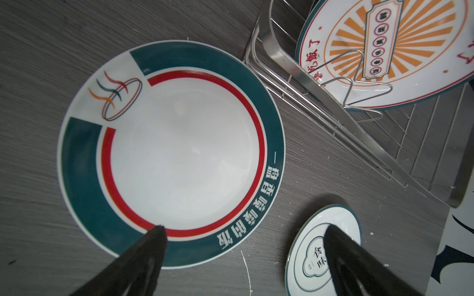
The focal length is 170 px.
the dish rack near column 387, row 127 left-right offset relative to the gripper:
right: 315 mm
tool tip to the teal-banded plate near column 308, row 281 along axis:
94 mm
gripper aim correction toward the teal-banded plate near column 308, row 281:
right: 116 mm, then down: 247 mm
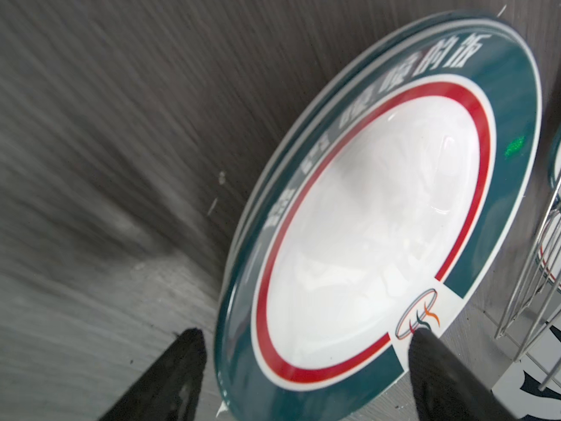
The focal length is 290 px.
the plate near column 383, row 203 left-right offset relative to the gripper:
right: 40 mm
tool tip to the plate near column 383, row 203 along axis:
59 mm
